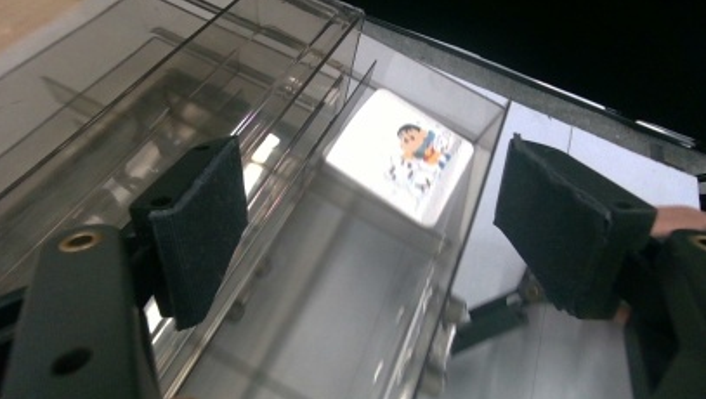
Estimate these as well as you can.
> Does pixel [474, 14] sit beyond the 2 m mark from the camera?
No
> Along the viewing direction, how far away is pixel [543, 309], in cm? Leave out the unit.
23.4
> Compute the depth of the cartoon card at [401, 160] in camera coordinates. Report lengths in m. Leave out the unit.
0.175
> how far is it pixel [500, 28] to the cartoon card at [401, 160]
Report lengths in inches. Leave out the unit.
49.9
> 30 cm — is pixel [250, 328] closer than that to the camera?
Yes
